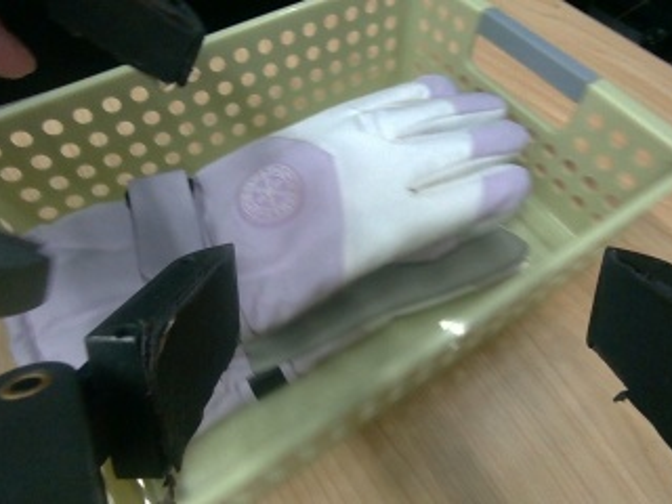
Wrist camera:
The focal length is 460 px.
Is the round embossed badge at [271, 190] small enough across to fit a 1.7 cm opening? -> No.
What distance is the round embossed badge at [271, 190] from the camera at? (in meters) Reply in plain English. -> From the lens, the round embossed badge at [271, 190] is about 0.201 m away.
